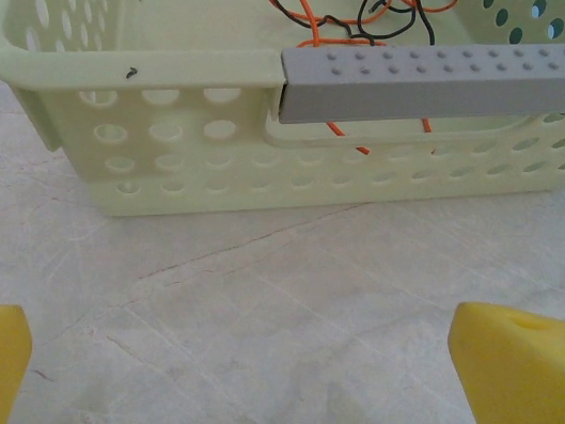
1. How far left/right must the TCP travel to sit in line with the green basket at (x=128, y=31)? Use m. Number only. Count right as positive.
-0.05
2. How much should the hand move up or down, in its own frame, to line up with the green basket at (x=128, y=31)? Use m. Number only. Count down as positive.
-0.04
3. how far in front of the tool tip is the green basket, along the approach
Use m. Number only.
0.15
